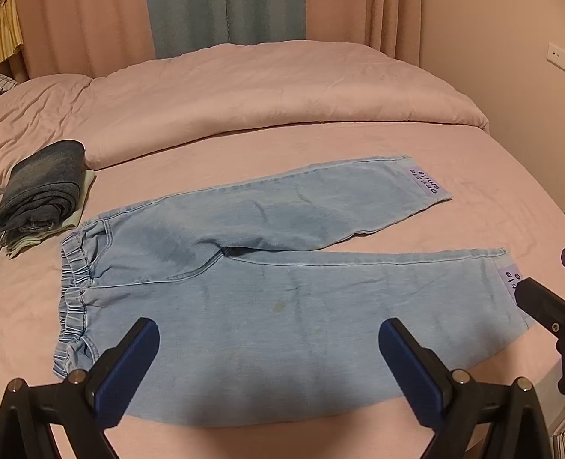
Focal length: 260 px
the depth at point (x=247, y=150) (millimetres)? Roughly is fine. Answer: 457
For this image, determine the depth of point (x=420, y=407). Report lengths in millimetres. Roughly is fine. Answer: 68
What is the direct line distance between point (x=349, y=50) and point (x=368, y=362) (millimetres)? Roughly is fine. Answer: 1011
